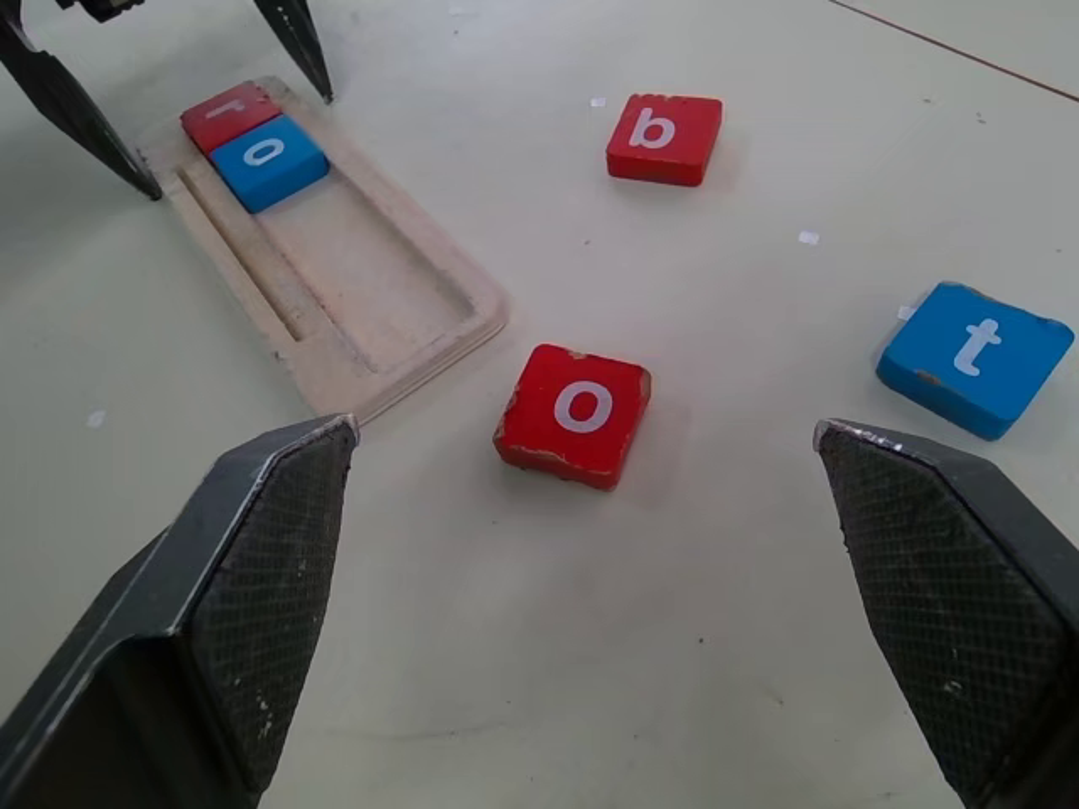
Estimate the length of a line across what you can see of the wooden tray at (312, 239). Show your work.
Actual size ≈ 6.4 cm
Edge pixels: (234, 293), (393, 185)
Size in pixels = √((393 - 234)² + (293 - 185)²) = 192 px
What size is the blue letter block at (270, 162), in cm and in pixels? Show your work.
Actual size ≈ 3.2 cm
Edge pixels: (229, 185), (310, 141)
Size in pixels = √((310 - 229)² + (185 - 141)²) = 92 px
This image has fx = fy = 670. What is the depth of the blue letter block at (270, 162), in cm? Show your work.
Distance = focal length × actual size / size in pixels = 670 × 3.2 / 92 = 23.3 cm
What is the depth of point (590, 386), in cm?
16.0
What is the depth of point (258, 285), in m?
0.210
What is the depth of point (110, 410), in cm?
19.5
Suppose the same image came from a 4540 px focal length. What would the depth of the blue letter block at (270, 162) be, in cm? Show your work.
Distance = focal length × actual size / size in pixels = 4540 × 3.2 / 92 = 157.9 cm
